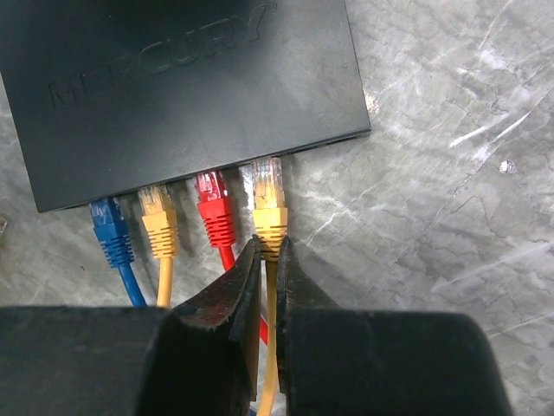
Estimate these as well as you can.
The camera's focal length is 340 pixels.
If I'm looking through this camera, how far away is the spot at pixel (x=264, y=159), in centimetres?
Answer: 14.1
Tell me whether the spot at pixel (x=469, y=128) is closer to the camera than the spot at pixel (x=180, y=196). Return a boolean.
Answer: True
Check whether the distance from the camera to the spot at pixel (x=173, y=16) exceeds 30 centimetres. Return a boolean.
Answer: False
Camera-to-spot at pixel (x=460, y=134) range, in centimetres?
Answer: 14.0
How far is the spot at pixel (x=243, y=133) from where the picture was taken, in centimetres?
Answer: 13.6
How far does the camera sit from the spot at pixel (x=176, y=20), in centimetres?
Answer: 13.5
